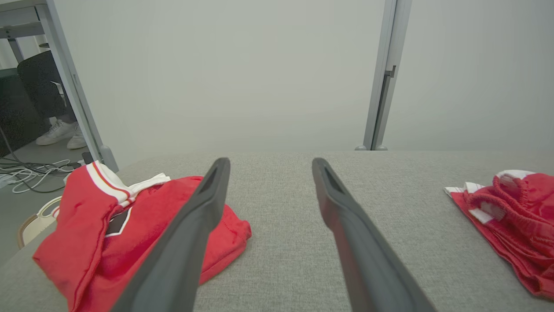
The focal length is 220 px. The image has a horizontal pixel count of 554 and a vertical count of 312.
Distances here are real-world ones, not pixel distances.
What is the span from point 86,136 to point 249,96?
701 mm

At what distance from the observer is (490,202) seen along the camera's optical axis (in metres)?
0.232

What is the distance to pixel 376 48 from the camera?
593 millimetres

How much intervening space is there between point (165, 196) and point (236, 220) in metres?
0.082

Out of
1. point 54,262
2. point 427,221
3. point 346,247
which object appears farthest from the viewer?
point 427,221

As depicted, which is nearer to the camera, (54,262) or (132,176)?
(54,262)

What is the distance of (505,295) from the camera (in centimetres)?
17.9

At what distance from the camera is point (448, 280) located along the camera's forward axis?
195mm

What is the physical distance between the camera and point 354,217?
0.070 metres

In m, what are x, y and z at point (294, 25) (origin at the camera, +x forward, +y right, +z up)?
(0.581, 0.048, 0.360)

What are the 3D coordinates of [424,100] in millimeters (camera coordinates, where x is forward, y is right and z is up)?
(650, 457, 172)

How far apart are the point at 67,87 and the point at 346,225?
1.068m

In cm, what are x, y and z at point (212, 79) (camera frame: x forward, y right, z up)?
(66.6, -20.1, 23.7)

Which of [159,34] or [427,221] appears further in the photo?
[159,34]

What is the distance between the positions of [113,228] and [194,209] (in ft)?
0.652

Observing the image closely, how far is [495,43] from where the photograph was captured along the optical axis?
560mm

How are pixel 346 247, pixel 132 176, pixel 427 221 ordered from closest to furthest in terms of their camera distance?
pixel 346 247 < pixel 427 221 < pixel 132 176

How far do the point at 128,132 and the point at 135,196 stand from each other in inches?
25.70

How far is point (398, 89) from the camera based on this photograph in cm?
64.2

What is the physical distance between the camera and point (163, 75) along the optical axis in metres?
0.668

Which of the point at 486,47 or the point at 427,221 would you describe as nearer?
the point at 427,221

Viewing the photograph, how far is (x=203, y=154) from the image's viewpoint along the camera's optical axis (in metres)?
0.471

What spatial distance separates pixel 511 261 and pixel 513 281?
0.74 inches
